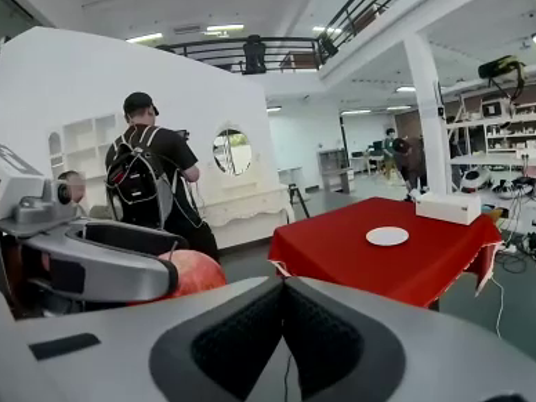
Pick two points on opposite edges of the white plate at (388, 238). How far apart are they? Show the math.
Actual span ≈ 15.4 cm
Edge pixels: (366, 236), (408, 236)
Apparent span = 408 - 366 = 42 px
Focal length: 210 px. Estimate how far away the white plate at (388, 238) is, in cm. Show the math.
Distance from the camera = focal length * actual span / apparent span = 210 * 15.4 / 42 = 77.0 cm
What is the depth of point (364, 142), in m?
6.587
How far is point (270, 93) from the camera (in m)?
3.973
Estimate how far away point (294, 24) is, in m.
5.314
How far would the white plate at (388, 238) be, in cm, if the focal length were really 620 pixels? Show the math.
Distance from the camera = focal length * actual span / apparent span = 620 * 15.4 / 42 = 227.3 cm
